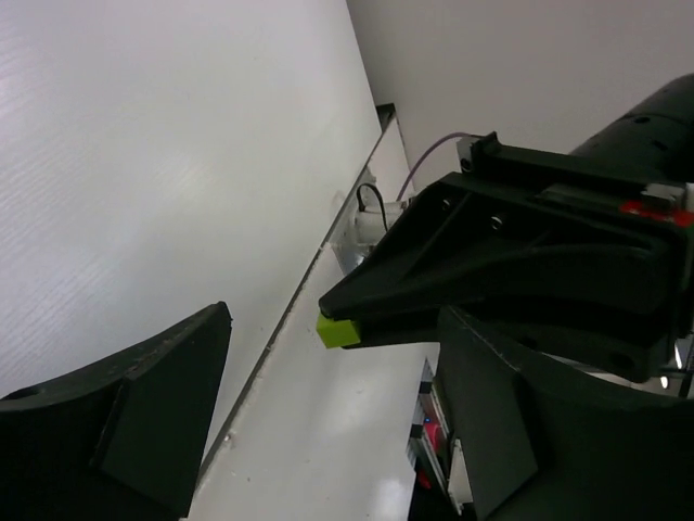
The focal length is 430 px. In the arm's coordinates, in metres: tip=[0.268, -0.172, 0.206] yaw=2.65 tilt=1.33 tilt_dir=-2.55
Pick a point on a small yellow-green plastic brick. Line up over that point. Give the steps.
Small yellow-green plastic brick: pixel (338, 333)
Spot straight below the gripper: (21, 321)
Offset right in the image: about 0.027 m
Offset up in the image: about -0.007 m
Image right, in the arm's axes = (cos(yaw), sin(yaw)) = (cos(2.65), sin(2.65)) = (-0.882, 0.472)
Image up, in the arm's axes = (-sin(yaw), cos(yaw)) = (-0.472, -0.882)
Move = offset right * image right + offset up * image up = 0.027 * (-0.882, 0.472) + (-0.007) * (-0.472, -0.882) = (-0.021, 0.019) m
Target = tip + move = (0.268, -0.172) + (-0.021, 0.019) = (0.247, -0.153) m
Distance to move = sqrt((-0.021)^2 + 0.019^2) = 0.028 m
Already lined up (within 0.02 m)? 0.028 >= 0.02, so no
